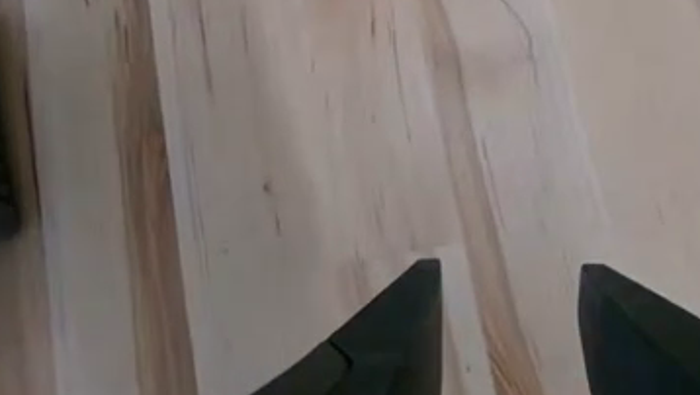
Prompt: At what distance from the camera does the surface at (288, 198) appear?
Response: About 204 mm from the camera.

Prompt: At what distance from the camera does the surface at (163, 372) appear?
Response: About 204 mm from the camera.

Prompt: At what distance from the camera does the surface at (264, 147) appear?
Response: About 209 mm from the camera.

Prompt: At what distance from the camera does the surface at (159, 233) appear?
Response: About 212 mm from the camera.

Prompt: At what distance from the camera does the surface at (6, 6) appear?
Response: About 240 mm from the camera.

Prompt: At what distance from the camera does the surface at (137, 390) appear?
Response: About 205 mm from the camera.

